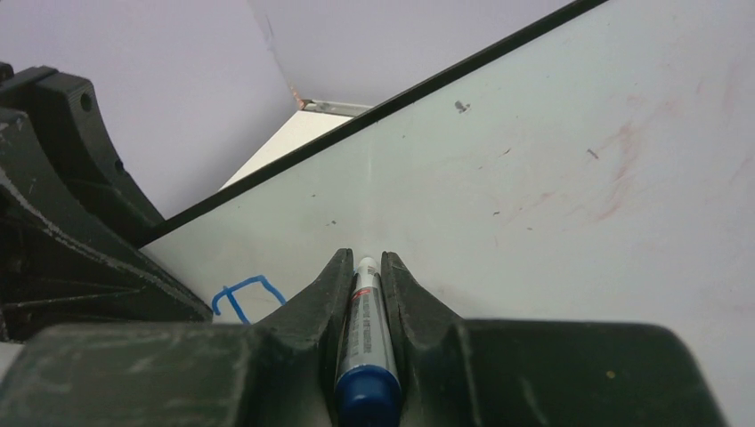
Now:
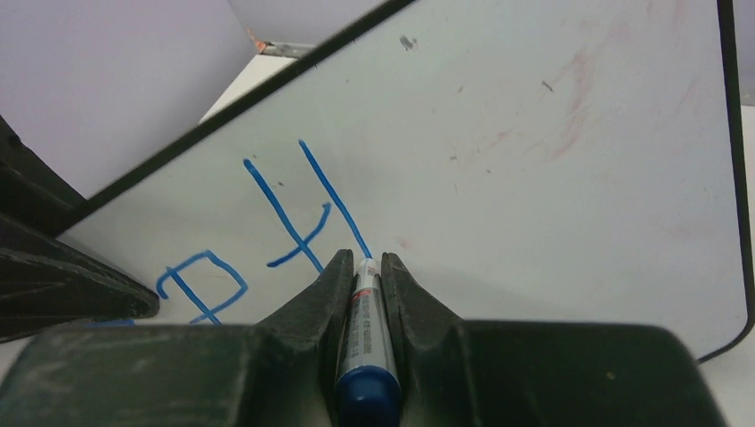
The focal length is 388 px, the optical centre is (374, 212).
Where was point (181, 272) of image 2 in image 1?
[235, 292]
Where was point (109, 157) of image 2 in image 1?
[155, 192]
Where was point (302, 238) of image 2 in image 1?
hidden
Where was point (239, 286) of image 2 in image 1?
hidden
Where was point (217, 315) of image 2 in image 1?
hidden
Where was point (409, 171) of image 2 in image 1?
[451, 220]
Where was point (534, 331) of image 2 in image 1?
on the gripper
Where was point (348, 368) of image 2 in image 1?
on the gripper
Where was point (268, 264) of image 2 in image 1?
hidden
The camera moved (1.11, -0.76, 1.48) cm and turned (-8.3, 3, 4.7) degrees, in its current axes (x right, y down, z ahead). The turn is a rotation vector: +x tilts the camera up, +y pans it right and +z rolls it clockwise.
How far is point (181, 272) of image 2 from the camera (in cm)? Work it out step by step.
Match in image 1: (235, 292)
Lens distortion: small
Without the rotation = (235, 292) rotated by (8.3, -3, -4.7) degrees = (220, 248)
Shift in x = 220 - 181 = 39 px
Pixels from centre = 220 - 374 = -154 px
Depth = (focal length * move right - pixels from centre * move ahead) / shift = (388 * 1.11 - (-154) * 1.48) / 39 = (430.68 - (-227.92)) / 39 = 658.6 / 39 = 16.9 cm
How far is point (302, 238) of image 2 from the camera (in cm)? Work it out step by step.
Match in image 1: hidden, so can't triangulate
Depth by eye ~ 17.7 cm
